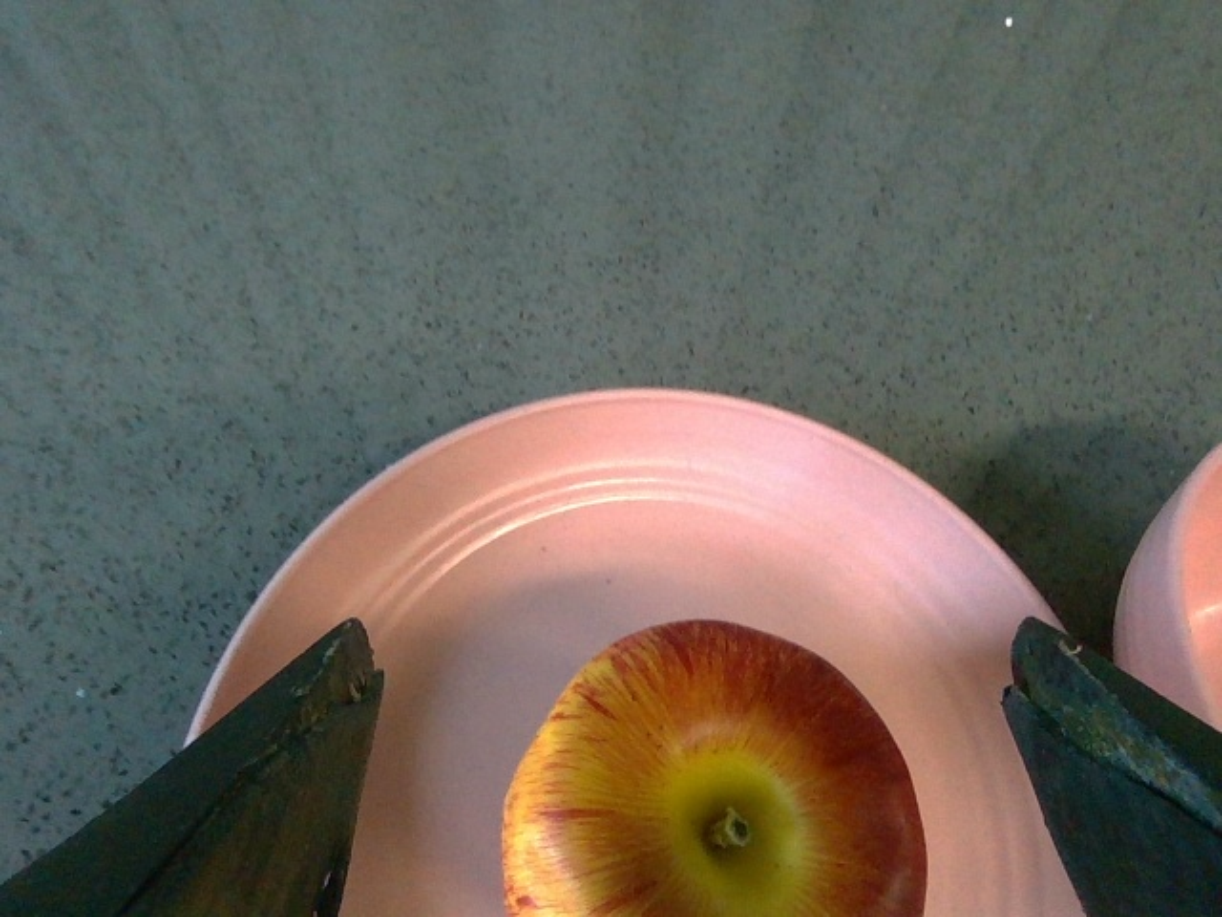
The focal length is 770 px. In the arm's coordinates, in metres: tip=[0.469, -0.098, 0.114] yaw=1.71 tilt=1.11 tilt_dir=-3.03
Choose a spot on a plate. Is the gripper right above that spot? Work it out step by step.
Plate: at (573, 518)
Where the gripper would land: (653, 693)
Offset right in the picture ≈ -0.013 m
Offset up in the picture ≈ 0.064 m
Picture right, in the arm's axes = (cos(yaw), sin(yaw)) = (cos(1.71), sin(1.71)) = (-0.139, 0.990)
Picture up, in the arm's axes = (-sin(yaw), cos(yaw)) = (-0.990, -0.139)
Move = offset right × picture right + offset up × picture up = -0.013 × (-0.139, 0.990) + 0.064 × (-0.990, -0.139) = (-0.062, -0.022) m
Target = tip + move = (0.469, -0.098) + (-0.062, -0.022) = (0.407, -0.120) m
Distance to move = √((-0.062)² + (-0.022)²) = 0.066 m
Lined up (within 0.02 m)? 0.066 ≥ 0.02, so no
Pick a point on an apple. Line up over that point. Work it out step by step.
Apple: at (716, 782)
Where the gripper would land: (653, 693)
Offset right in the picture ≈ 0.010 m
Offset up in the picture ≈ -0.014 m
Picture right, in the arm's axes = (cos(yaw), sin(yaw)) = (cos(1.71), sin(1.71)) = (-0.139, 0.990)
Picture up, in the arm's axes = (-sin(yaw), cos(yaw)) = (-0.990, -0.139)
Move = offset right × picture right + offset up × picture up = 0.010 × (-0.139, 0.990) + (-0.014) × (-0.990, -0.139) = (0.012, 0.012) m
Target = tip + move = (0.469, -0.098) + (0.012, 0.012) = (0.481, -0.086) m
Distance to move = √(0.012² + 0.012²) = 0.017 m
Lined up already (within 0.02 m)? 0.017 < 0.02, so yes
